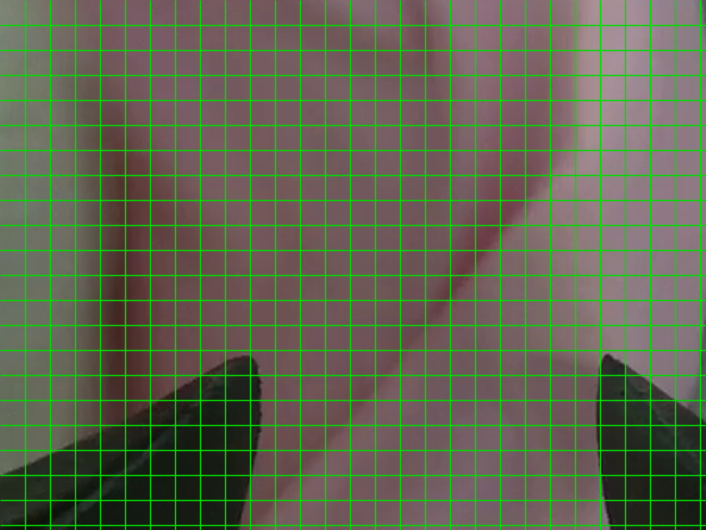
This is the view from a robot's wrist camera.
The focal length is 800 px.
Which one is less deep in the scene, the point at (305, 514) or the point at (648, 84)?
point at (648, 84)
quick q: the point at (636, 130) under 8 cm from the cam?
No.
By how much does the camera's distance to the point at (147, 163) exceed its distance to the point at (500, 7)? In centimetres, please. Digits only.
5.1
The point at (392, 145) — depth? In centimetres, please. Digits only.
21.8
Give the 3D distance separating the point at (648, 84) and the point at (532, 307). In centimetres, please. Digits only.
5.9
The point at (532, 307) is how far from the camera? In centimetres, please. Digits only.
19.3
